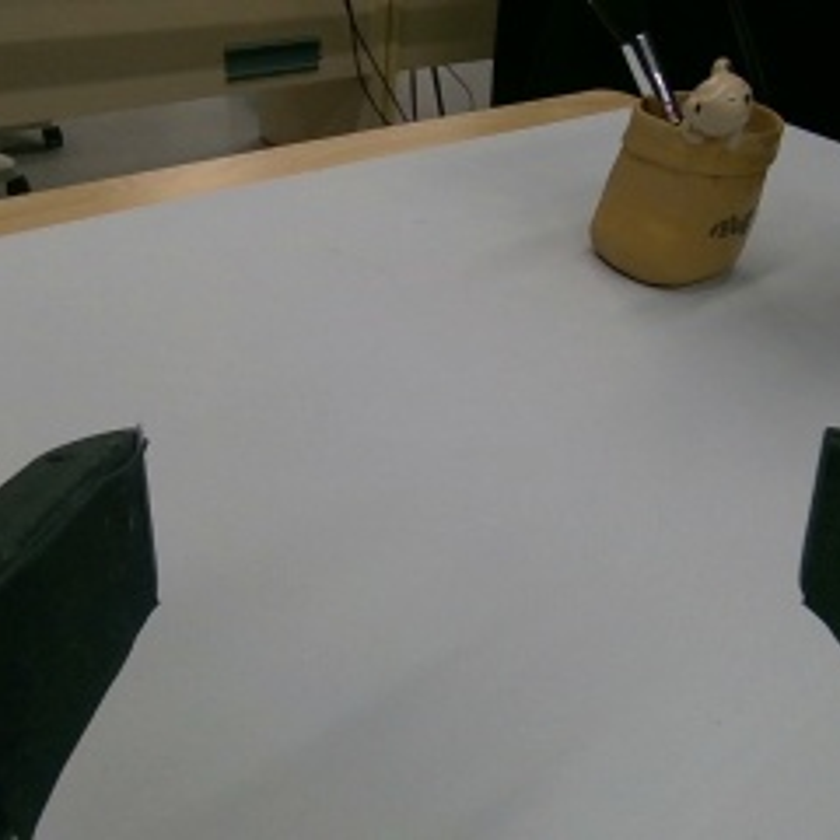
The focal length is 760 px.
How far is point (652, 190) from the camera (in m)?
0.367
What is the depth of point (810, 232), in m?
0.457
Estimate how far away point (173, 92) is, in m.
1.457
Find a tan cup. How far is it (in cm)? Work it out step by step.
Location: (680, 201)
Edge pixels: (619, 165), (754, 212)
Apparent size = √((754 - 619)² + (212 - 165)²) = 143 px
Actual size ≈ 7.1 cm
Depth = focal length · actual size / apparent size = 760 · 7.1 / 143 = 37.7 cm
